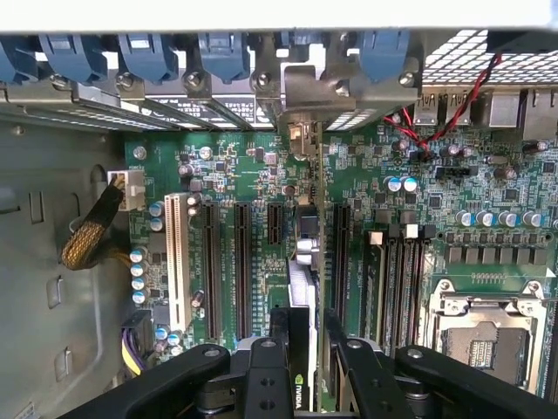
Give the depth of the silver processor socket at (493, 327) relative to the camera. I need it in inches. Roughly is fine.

Roughly 9 inches.

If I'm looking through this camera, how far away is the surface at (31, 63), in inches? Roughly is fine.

Roughly 4 inches.

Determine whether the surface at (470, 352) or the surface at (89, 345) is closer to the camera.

The surface at (89, 345).

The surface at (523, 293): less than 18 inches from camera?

Yes.

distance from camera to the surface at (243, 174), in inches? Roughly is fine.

Roughly 8 inches.

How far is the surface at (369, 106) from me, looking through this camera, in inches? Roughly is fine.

Roughly 4 inches.

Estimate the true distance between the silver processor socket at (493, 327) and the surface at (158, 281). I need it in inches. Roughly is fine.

Roughly 9 inches.

